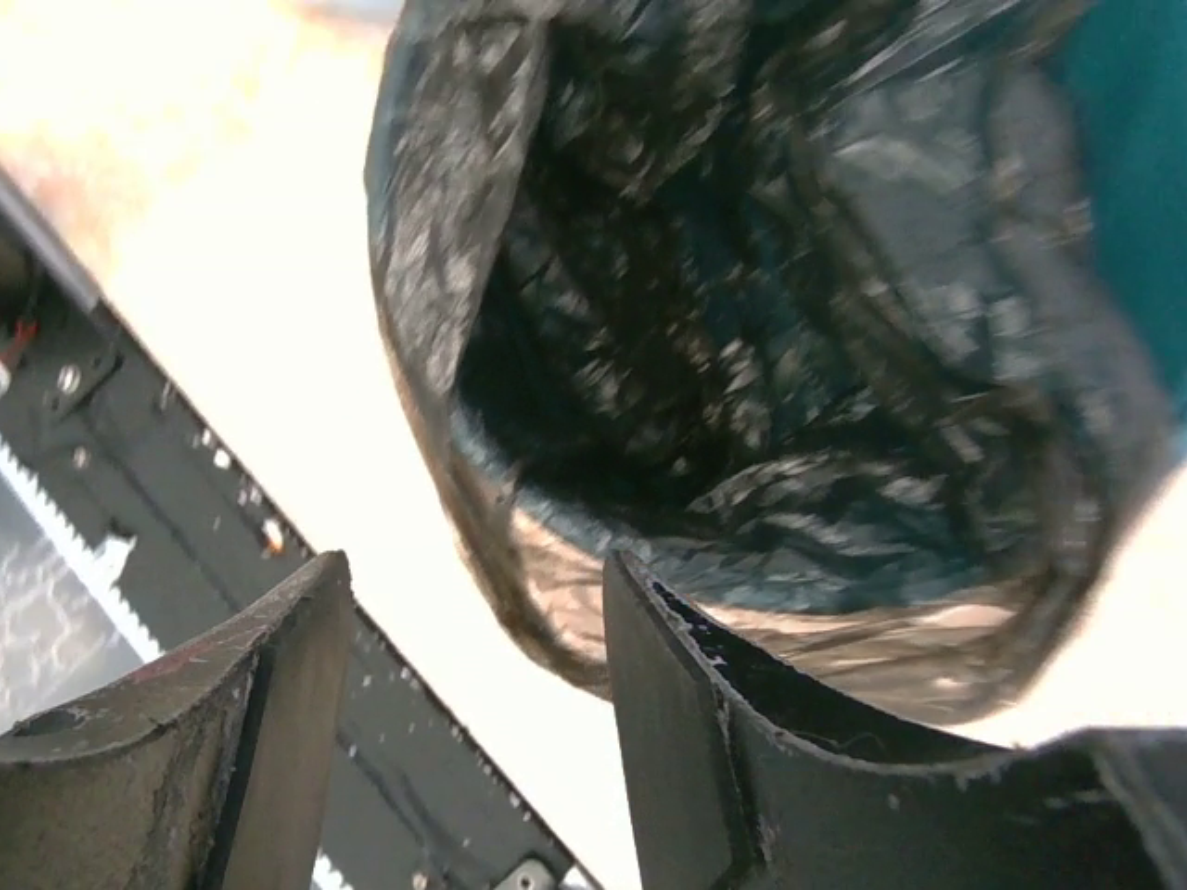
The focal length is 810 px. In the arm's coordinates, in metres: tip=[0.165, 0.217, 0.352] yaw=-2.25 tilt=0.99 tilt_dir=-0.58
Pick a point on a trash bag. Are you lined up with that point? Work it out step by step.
Trash bag: pixel (783, 128)
Spot straight below the gripper: (523, 554)
Offset right in the picture ≈ 0.082 m
Offset up in the picture ≈ 0.134 m
Picture right, in the arm's axes = (cos(yaw), sin(yaw)) = (cos(-2.25), sin(-2.25)) = (-0.628, -0.778)
Picture up, in the arm's axes = (-sin(yaw), cos(yaw)) = (0.778, -0.628)
Move = offset right · picture right + offset up · picture up = 0.082 · (-0.628, -0.778) + 0.134 · (0.778, -0.628) = (0.053, -0.148) m
Goal = tip + move = (0.165, 0.217) + (0.053, -0.148) = (0.218, 0.069) m
Length of the move = √(0.053² + (-0.148)²) = 0.157 m
Lined up (within 0.02 m)? 0.157 ≥ 0.02, so no
